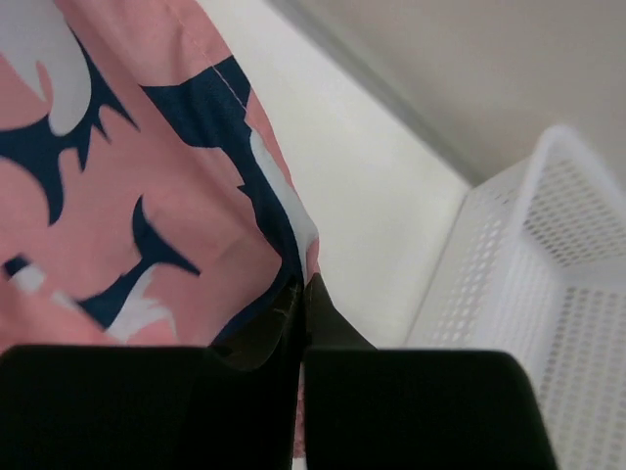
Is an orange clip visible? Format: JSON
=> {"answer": false}
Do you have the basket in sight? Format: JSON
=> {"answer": true}
